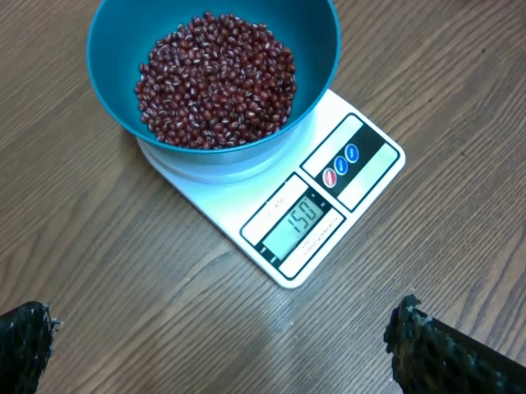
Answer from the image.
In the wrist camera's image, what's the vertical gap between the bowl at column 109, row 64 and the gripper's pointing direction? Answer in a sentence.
Looking through the wrist camera, the vertical separation between the gripper's forward line and the bowl at column 109, row 64 is 45 mm up.
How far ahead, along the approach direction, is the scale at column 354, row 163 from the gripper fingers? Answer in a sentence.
The gripper's remaining advance to be level with the scale at column 354, row 163 is 202 mm.
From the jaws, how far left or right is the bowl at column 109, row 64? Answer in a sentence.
The side-to-side move that centers the gripper on the bowl at column 109, row 64 is 83 mm left.
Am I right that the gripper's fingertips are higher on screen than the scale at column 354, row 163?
No.
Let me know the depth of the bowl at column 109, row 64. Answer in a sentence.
From the lens, the bowl at column 109, row 64 is about 258 mm away.
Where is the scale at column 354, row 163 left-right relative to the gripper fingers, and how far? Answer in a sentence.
Taken left-right from the claw, the scale at column 354, row 163 is located 106 mm right.
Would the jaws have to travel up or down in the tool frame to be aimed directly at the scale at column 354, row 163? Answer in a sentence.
In gripper coordinates, pointing straight at the scale at column 354, row 163 requires the gripper to move down.
